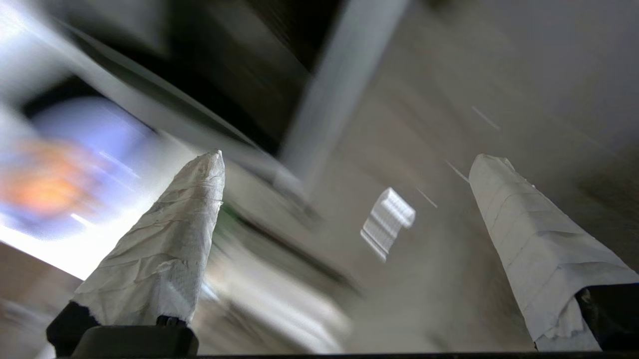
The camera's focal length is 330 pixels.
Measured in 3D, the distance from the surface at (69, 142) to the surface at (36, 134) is 1.6 in.
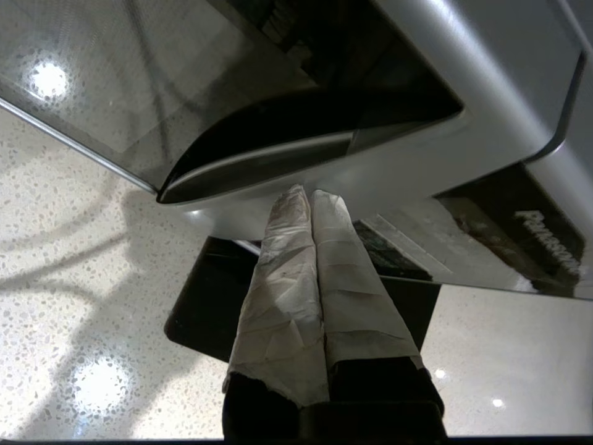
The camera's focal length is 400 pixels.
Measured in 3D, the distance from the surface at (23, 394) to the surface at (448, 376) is 20.4 in.
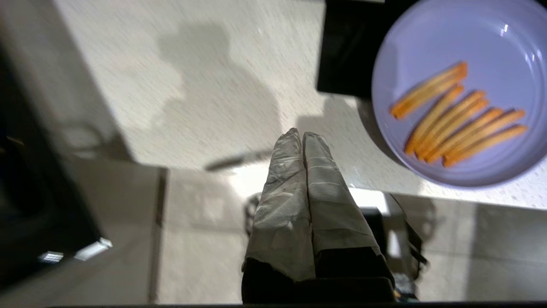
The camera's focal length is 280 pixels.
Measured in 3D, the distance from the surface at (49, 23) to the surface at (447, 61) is 18.1 in.
